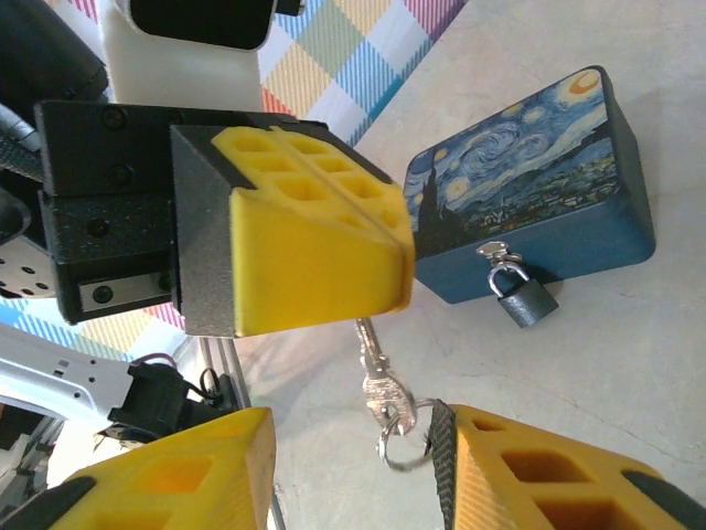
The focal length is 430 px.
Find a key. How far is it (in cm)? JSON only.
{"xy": [381, 381], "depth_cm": 10.6}
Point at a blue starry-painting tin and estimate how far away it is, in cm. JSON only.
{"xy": [530, 188], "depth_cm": 29.0}
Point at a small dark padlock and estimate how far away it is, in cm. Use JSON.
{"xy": [521, 295], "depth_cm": 30.9}
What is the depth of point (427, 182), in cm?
37.7
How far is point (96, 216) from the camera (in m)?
0.121
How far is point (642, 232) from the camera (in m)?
0.269
